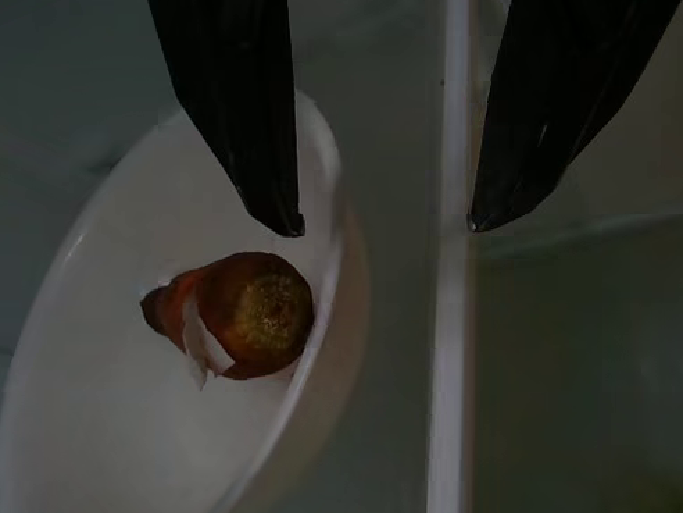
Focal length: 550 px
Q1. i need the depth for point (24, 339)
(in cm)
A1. 20.7 centimeters

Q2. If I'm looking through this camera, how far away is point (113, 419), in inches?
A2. 7.8 inches

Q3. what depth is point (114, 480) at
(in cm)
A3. 17.8 centimeters

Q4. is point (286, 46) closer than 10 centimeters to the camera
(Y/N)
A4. Y

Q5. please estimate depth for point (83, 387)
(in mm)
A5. 201 millimeters

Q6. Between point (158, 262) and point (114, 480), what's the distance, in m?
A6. 0.083 meters

